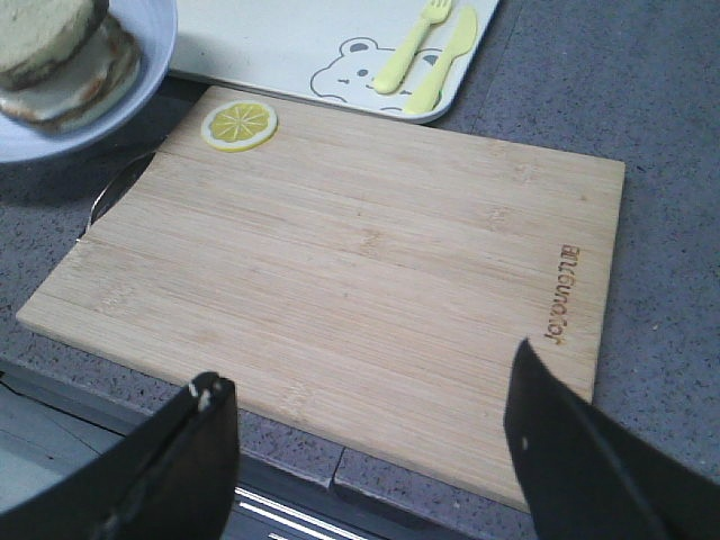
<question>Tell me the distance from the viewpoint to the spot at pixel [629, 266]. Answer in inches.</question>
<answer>about 13.7 in</answer>
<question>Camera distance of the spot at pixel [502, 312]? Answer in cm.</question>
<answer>about 31.6 cm</answer>
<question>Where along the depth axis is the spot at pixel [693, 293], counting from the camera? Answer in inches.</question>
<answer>about 13.1 in</answer>
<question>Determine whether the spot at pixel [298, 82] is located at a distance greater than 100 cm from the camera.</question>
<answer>no</answer>
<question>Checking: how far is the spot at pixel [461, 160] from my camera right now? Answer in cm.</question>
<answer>about 39.3 cm</answer>
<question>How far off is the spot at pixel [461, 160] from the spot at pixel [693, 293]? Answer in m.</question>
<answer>about 0.166 m</answer>
